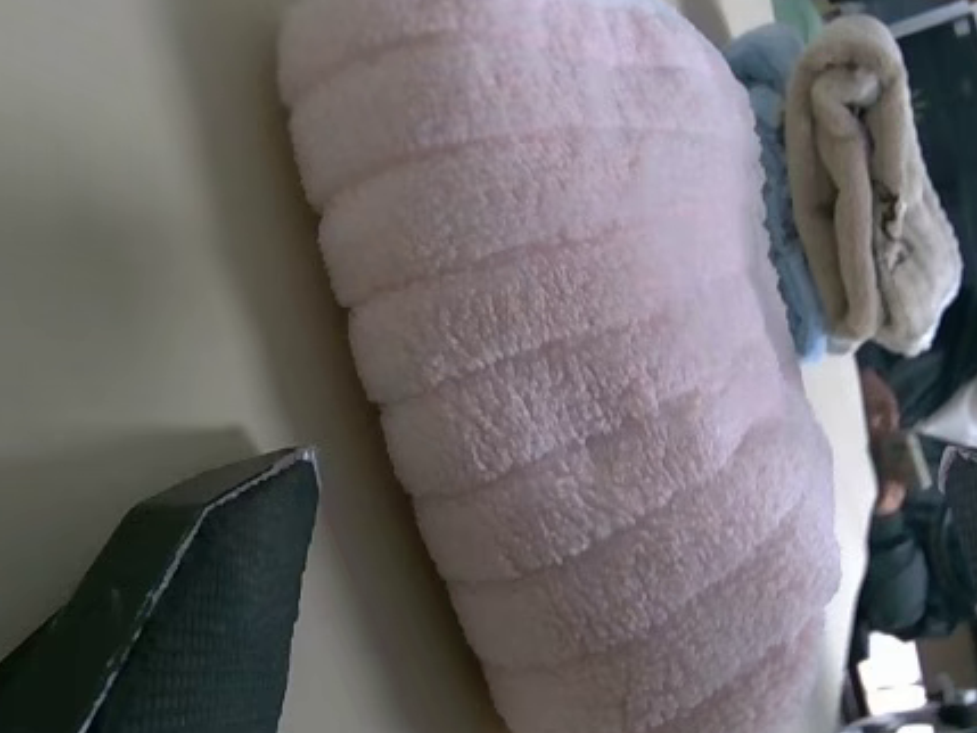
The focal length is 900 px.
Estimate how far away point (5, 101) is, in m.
0.077
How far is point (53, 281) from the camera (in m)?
0.077
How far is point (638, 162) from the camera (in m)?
0.107
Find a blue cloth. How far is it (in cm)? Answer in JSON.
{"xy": [764, 55], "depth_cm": 39.0}
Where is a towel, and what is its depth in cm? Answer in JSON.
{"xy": [880, 244], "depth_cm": 40.2}
